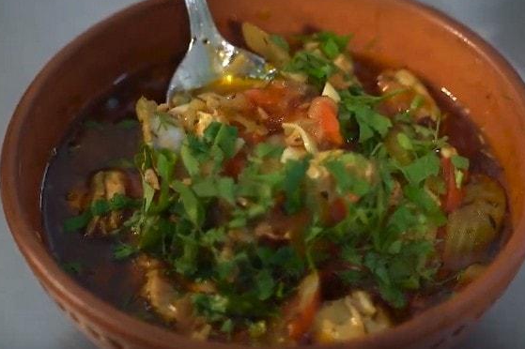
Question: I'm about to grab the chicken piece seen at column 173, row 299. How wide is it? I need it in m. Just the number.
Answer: 0.02

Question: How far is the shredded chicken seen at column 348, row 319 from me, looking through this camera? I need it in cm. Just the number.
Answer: 40

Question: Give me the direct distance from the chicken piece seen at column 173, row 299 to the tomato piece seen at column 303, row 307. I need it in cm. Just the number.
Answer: 4

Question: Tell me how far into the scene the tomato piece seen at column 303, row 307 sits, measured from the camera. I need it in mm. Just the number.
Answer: 402

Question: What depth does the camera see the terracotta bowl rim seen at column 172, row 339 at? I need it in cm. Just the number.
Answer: 37

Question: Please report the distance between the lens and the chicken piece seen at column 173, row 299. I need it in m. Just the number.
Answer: 0.41

